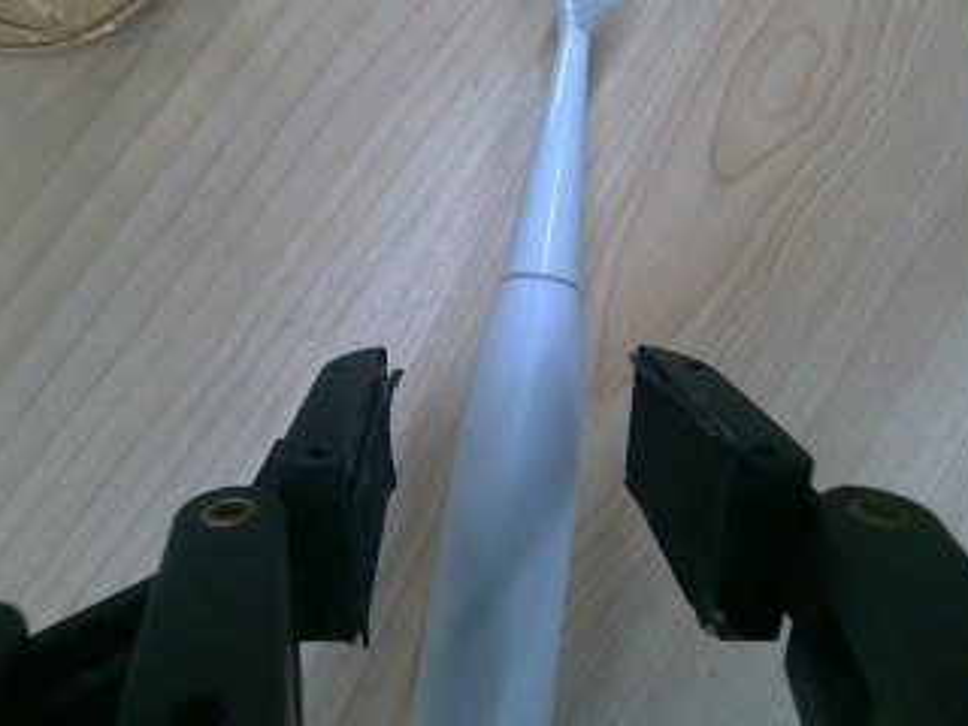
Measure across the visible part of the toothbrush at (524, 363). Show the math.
Physical size ≈ 2.1 cm
Edge pixels: (475, 358), (584, 371)
Size in the image = √((584 − 475)² + (371 − 358)²) = 110 px
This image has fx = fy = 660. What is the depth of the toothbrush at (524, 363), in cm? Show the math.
Distance from the camera = focal length × physical size ÷ size in the image = 660 × 2.1 ÷ 110 = 12.6 cm
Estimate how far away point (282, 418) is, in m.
0.14
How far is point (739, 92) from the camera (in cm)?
15.2
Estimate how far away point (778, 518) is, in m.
0.07
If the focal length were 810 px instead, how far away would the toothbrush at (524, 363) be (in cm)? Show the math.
Distance from the camera = focal length × physical size ÷ size in the image = 810 × 2.1 ÷ 110 = 15.5 cm
